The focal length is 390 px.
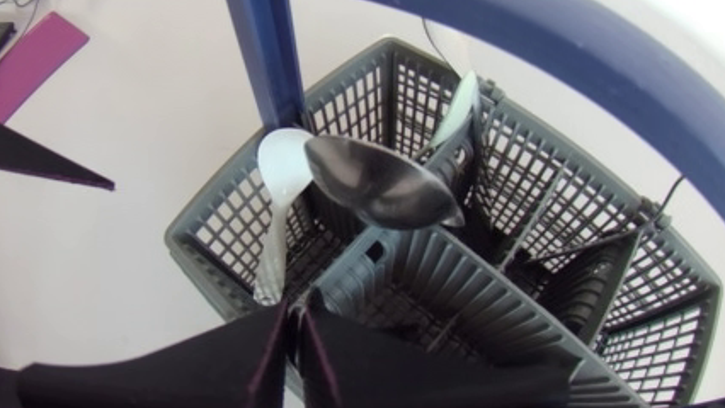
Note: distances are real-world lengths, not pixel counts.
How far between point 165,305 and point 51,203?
7.21 inches

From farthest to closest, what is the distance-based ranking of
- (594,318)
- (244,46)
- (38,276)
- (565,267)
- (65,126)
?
(65,126), (38,276), (565,267), (594,318), (244,46)

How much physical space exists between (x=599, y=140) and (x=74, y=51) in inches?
25.40

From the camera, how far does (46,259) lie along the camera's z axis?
0.262m

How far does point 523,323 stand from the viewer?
141 millimetres

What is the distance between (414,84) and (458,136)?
0.045 m

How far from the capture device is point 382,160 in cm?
8.8

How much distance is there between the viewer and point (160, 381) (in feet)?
0.131

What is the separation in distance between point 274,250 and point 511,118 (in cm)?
13.3

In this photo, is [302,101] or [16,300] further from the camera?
[16,300]

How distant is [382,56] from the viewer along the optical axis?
192mm

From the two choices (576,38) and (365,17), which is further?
(365,17)

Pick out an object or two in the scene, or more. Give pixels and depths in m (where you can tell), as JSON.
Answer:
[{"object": "white utensil", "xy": [278, 179], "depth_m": 0.171}, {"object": "metal spoon", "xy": [383, 182]}, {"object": "blue handle", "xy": [553, 45], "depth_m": 0.050}]

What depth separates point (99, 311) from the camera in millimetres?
242

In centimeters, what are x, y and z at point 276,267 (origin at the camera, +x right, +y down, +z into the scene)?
(-4.4, 3.3, 19.3)

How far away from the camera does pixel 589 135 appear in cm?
30.4

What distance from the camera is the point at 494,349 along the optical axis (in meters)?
0.180

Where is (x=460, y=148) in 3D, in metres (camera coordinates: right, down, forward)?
(0.047, -0.026, 0.180)
